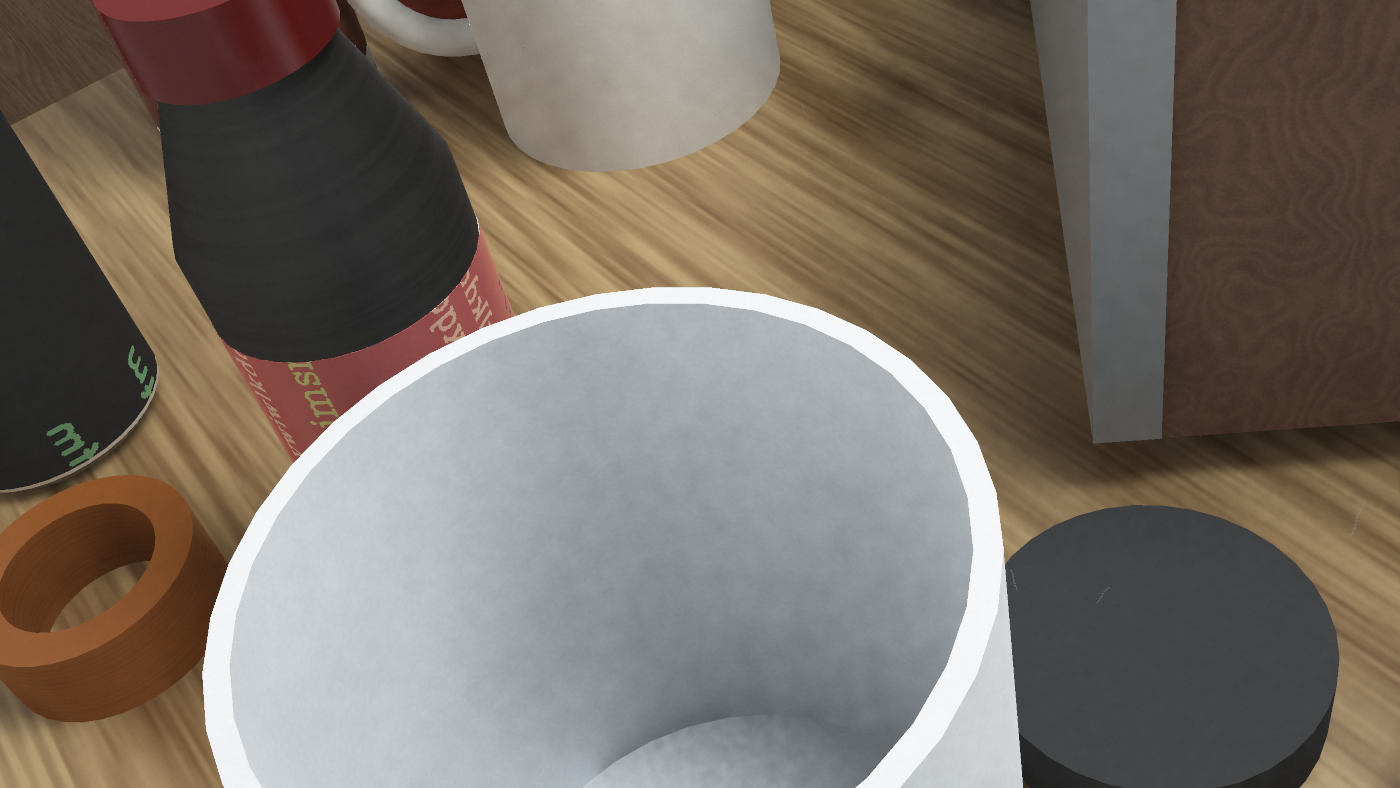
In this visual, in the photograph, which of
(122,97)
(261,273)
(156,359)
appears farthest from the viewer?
(122,97)

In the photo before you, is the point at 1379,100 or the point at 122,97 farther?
the point at 122,97

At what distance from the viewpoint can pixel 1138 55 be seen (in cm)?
21.0

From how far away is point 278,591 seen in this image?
0.173 m

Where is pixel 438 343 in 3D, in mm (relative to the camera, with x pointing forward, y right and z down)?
(228, -41, -8)

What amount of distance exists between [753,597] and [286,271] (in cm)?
8.5

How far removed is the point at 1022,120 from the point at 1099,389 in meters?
0.124

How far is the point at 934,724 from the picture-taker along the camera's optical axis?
136 mm

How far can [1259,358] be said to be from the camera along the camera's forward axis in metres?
0.252

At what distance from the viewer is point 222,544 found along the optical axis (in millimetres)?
313

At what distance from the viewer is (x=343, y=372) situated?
0.224m

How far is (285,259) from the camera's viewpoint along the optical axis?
21.0 cm

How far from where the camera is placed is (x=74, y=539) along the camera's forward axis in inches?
12.00

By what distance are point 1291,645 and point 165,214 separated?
31.3cm

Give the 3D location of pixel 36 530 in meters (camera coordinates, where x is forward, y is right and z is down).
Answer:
(0.299, -0.135, 0.028)

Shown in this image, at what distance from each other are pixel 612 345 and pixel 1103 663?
0.100 meters

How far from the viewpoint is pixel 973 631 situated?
142 millimetres

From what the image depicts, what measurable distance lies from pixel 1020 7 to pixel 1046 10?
0.318 feet

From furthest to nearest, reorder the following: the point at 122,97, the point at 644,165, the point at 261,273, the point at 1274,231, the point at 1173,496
the point at 122,97, the point at 644,165, the point at 1173,496, the point at 1274,231, the point at 261,273

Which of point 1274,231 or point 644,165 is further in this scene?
point 644,165

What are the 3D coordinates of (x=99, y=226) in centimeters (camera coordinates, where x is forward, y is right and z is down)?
(41.1, -16.8, -4.7)

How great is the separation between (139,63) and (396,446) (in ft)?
0.208

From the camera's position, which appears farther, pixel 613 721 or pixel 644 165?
pixel 644 165
